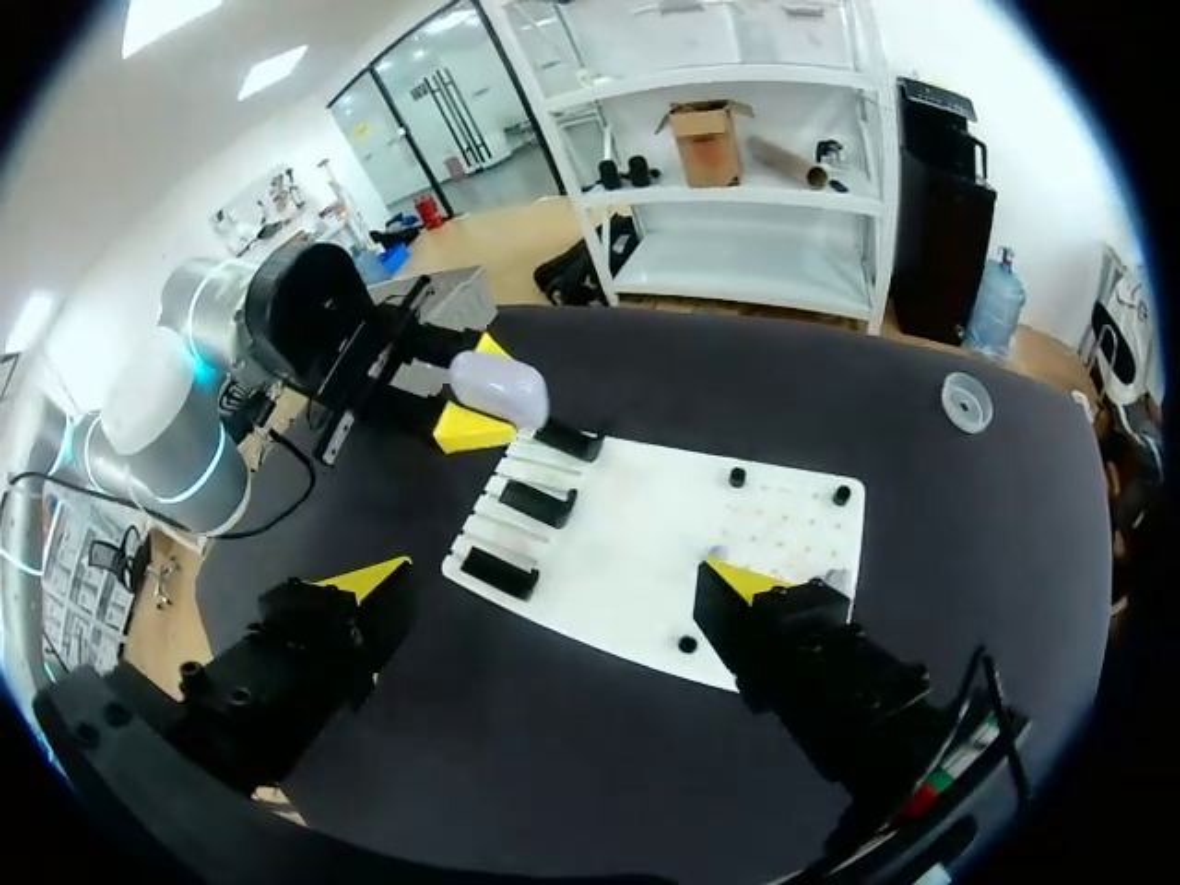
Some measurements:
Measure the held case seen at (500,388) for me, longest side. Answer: 5.4 cm.
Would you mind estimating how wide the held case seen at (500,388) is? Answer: 2.9 cm.
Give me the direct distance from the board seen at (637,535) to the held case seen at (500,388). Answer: 14.8 cm.
